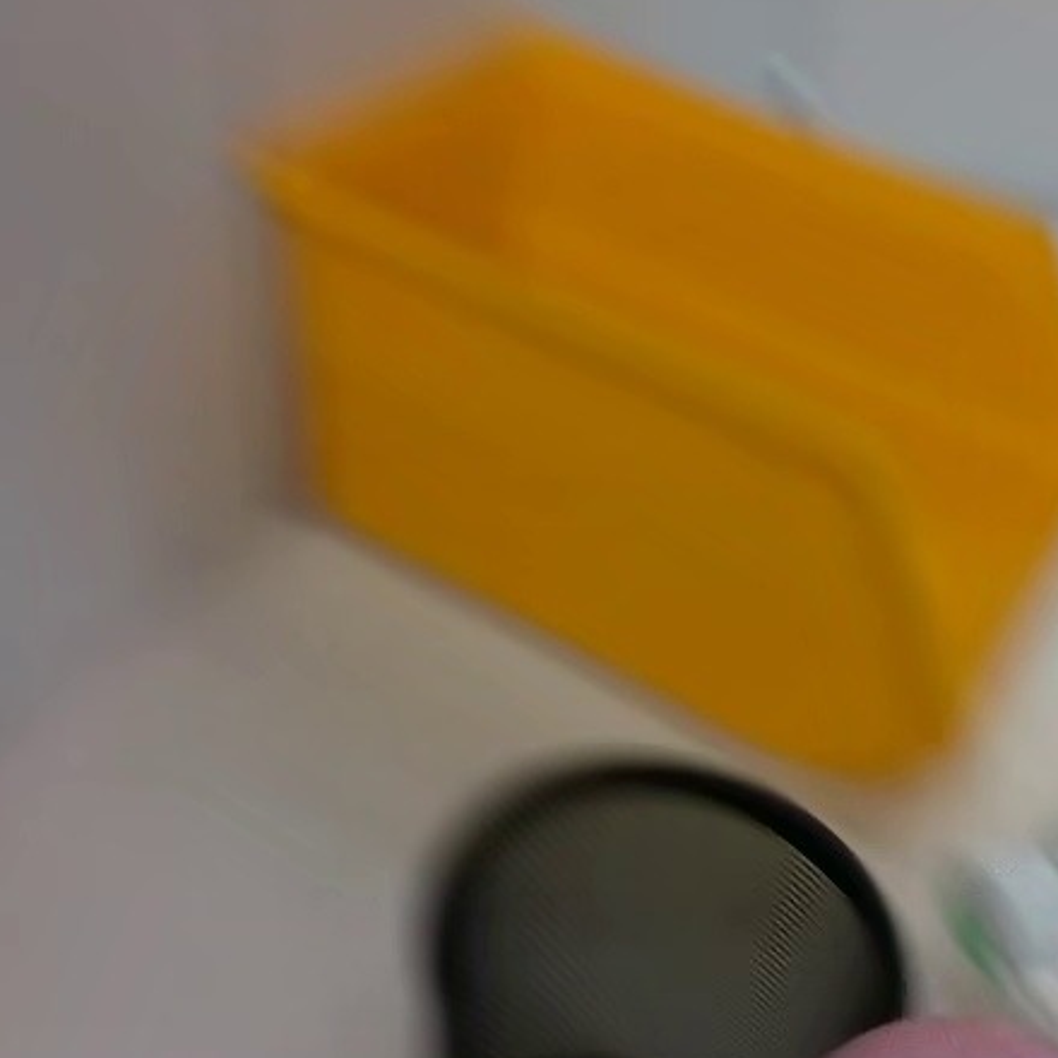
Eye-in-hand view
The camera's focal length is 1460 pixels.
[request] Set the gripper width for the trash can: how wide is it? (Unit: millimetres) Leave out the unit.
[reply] 234
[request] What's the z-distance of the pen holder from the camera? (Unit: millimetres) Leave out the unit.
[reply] 290
